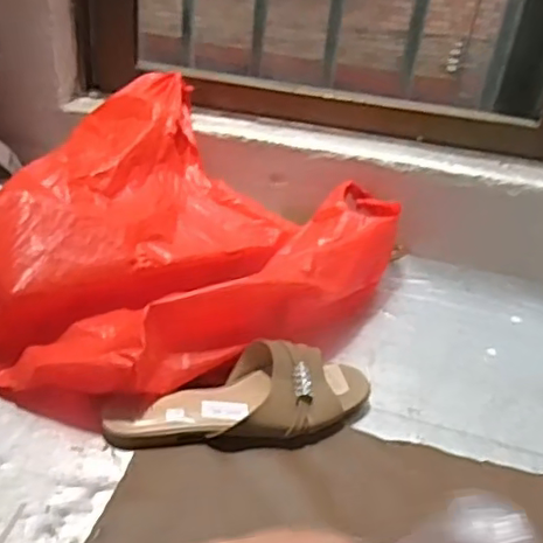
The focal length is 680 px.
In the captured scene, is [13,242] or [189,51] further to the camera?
[189,51]

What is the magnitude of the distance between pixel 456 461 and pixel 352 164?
15.90 inches

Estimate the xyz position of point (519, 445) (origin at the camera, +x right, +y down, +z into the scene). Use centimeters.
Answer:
(21.6, 15.5, 62.6)

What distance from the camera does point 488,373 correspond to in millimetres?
708

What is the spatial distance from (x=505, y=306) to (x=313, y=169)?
0.909 ft

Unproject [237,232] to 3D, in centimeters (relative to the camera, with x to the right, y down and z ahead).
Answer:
(-4.0, -4.2, 77.5)

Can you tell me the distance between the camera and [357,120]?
0.900 m

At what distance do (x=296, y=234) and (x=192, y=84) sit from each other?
0.905 ft

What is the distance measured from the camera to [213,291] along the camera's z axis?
2.010 ft

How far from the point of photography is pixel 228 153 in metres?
0.908

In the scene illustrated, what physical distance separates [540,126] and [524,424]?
14.40 inches

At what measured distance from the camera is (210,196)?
0.808 m

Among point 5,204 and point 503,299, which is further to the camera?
point 503,299

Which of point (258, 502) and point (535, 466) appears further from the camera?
point (535, 466)

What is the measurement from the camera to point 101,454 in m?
0.549

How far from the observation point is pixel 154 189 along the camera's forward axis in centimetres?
76.4

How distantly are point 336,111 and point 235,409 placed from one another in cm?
46.4

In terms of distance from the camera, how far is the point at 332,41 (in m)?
0.976

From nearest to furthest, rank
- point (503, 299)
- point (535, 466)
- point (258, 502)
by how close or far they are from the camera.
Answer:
point (258, 502)
point (535, 466)
point (503, 299)

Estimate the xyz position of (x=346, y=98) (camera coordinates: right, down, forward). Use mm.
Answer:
(89, -213, 898)

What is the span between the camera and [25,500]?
0.501m

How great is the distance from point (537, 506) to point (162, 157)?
51.9cm

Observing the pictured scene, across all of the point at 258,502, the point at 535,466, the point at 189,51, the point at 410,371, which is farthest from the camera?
the point at 189,51
